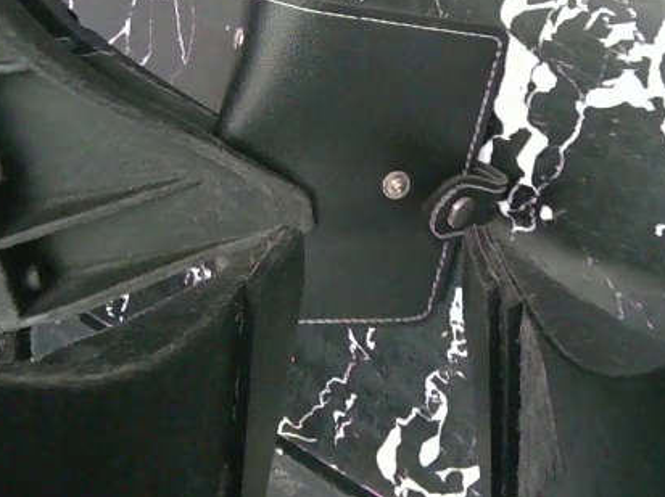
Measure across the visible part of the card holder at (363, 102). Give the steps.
Physical span: about 8.2 cm
Edge pixels: (226, 140), (501, 194)
Span in pixels = sqrt((501 - 226)^2 + (194 - 140)^2) = 280 px
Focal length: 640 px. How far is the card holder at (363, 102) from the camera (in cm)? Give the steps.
Depth = focal length * physical span / span in pixels = 640 * 8.2 / 280 = 18.7 cm
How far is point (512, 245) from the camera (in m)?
0.21
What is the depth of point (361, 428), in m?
0.26
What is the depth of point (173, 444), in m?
0.07
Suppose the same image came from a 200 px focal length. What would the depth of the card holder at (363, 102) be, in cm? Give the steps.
Depth = focal length * physical span / span in pixels = 200 * 8.2 / 280 = 5.9 cm
